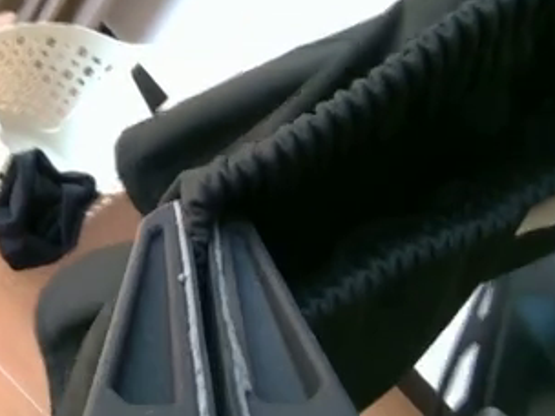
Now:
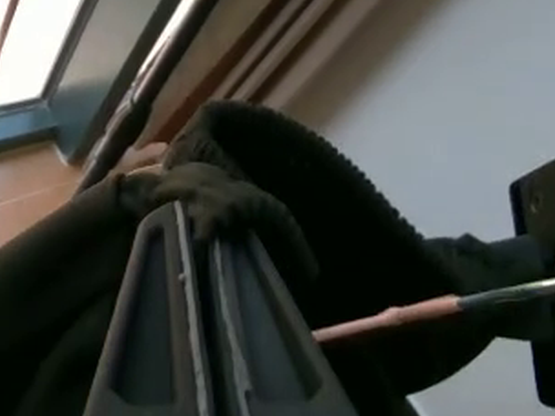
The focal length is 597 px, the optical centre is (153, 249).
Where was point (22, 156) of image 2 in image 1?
out of view
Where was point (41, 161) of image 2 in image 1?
out of view
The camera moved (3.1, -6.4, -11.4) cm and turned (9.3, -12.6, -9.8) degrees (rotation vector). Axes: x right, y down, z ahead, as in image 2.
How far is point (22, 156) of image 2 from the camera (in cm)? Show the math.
In image 1: out of view, so can't triangulate
Depth ≈ 158.7 cm
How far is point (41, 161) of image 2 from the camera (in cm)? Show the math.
In image 1: out of view, so can't triangulate
Depth ≈ 160.0 cm
